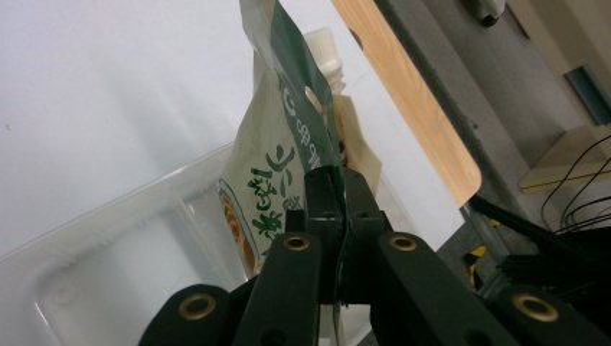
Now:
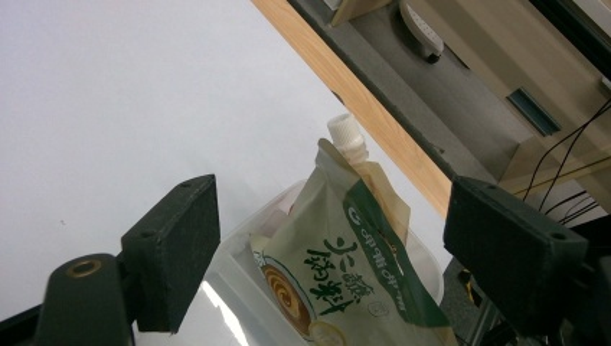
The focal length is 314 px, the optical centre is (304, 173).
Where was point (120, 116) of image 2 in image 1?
[91, 18]
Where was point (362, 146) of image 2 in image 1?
[337, 72]
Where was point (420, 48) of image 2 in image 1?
[476, 7]
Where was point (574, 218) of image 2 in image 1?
[606, 219]
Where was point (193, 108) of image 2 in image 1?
[179, 24]
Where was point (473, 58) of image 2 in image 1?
[535, 23]
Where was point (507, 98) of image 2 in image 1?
[565, 76]
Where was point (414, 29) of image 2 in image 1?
out of view
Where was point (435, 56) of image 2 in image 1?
[492, 19]
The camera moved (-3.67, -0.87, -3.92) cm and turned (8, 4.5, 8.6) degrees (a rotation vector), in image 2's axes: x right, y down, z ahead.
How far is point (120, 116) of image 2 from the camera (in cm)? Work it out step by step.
Match in image 1: (91, 18)
Lens distortion: small
Without the rotation = (91, 18) rotated by (-8, -4.5, -8.6) degrees = (47, 97)
Shift in x = 47 − 120 = -73 px
Pixels from centre = 47 − 304 = -257 px
Depth = (focal length × move right − pixels from centre × move ahead) / shift = (314 × (-3.67) − (-257) × (-3.92)) / (-73) = (-1152.38 − 1007.44) / (-73) = -2159.82 / (-73) = 29.6 cm
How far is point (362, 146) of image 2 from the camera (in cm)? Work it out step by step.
Match in image 1: (337, 72)
Lens distortion: small
Without the rotation = (337, 72) rotated by (-8, -4.5, -8.6) degrees = (300, 117)
Shift in x = 300 − 362 = -62 px
Pixels from centre = 300 − 304 = -4 px
Depth = (focal length × move right − pixels from centre × move ahead) / shift = (314 × (-3.67) − (-4) × (-3.92)) / (-62) = (-1152.38 − 15.68) / (-62) = -1168.06 / (-62) = 18.8 cm
